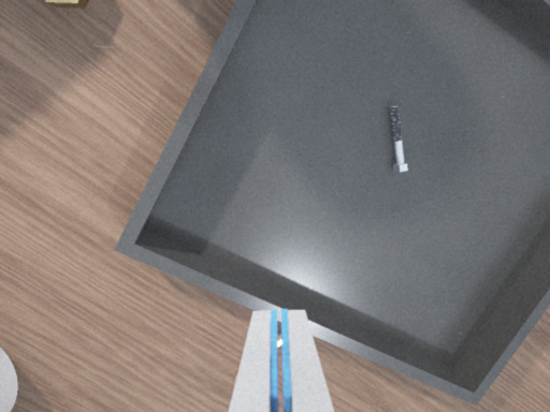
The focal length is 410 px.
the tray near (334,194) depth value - 20 cm
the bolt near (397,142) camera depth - 19 cm
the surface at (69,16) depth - 16 cm
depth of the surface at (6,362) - 20 cm
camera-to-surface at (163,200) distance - 19 cm
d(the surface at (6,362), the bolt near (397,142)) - 21 cm
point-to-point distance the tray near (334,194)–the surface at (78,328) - 14 cm
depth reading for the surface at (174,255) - 18 cm
